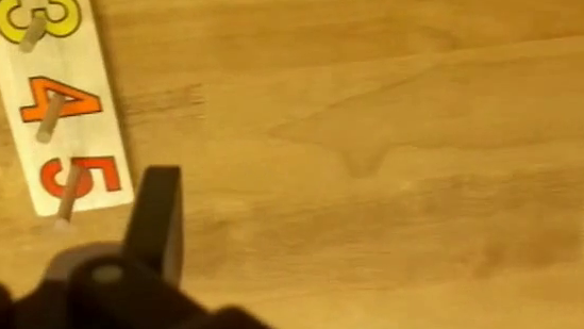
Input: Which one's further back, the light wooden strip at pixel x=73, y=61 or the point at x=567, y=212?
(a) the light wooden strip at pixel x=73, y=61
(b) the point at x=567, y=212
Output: b
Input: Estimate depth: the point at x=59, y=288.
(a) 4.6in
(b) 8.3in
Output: a
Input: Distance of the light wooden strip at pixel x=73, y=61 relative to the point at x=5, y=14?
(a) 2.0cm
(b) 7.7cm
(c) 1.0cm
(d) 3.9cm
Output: d
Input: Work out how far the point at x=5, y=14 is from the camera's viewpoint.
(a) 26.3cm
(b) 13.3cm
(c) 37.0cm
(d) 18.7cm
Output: c
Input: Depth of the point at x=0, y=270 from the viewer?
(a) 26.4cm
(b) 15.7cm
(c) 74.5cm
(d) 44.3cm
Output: d
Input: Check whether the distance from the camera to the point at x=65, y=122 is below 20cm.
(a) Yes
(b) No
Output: b
